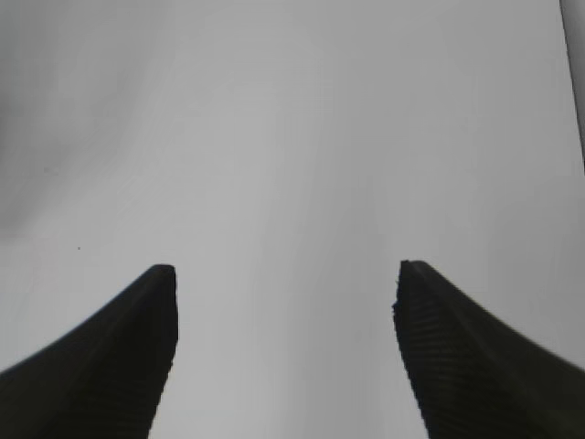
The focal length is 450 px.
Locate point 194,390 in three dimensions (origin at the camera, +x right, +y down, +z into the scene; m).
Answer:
(-0.079, 0.148, 0.356)

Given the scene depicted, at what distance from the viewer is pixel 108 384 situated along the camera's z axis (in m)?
0.077

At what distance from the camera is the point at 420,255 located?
0.396 metres

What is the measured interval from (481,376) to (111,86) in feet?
1.389

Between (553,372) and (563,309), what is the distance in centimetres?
37.7

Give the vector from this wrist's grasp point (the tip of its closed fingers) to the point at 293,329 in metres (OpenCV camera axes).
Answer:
(0.000, 0.080, 0.252)

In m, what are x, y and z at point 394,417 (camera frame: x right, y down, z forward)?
(0.079, 0.171, 0.360)

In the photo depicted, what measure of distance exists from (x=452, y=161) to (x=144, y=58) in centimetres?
30.7

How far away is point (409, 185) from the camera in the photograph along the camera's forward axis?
41.3 cm

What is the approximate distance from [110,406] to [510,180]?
41.7 centimetres

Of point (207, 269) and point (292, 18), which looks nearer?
point (207, 269)

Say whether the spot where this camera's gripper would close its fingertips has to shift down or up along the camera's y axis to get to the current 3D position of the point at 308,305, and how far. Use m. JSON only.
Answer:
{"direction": "down", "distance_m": 0.061}

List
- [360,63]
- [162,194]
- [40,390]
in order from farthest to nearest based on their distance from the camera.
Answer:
[360,63]
[162,194]
[40,390]

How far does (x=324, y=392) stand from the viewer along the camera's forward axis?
36.2 cm

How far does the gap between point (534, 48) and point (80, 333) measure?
51.0 centimetres

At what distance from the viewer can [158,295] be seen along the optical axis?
10.2cm

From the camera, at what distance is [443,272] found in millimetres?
393

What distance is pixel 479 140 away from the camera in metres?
0.430

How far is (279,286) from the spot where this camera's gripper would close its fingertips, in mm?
265

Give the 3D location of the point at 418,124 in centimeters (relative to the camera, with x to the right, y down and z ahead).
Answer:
(11.8, -7.4, 43.1)

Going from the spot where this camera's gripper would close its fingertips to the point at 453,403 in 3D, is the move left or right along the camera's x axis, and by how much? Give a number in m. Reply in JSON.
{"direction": "right", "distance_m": 0.032}

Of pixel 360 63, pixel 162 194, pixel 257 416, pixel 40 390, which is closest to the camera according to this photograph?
pixel 40 390

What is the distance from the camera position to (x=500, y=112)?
44.0cm

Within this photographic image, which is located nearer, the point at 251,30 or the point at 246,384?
the point at 246,384

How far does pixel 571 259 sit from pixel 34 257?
0.463m

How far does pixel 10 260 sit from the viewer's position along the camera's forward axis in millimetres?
374

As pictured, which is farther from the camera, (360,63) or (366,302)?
(360,63)
